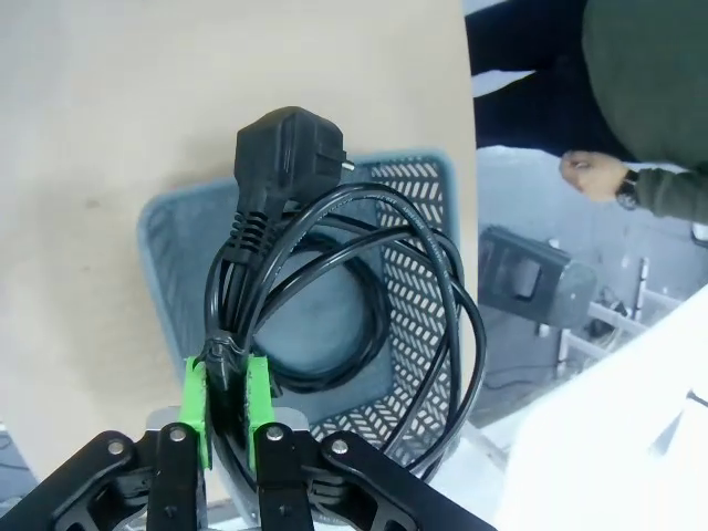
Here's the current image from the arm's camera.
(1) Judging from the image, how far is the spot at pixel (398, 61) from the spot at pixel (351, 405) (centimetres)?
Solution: About 34.0 centimetres.
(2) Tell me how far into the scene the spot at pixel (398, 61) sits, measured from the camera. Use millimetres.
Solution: 338 millimetres from the camera.
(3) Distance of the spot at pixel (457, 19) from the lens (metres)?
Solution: 0.326 metres from the camera.
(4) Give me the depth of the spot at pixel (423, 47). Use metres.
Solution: Around 0.334 metres.
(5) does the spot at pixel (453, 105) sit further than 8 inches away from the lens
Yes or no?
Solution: yes
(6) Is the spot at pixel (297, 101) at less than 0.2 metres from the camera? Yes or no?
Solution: no
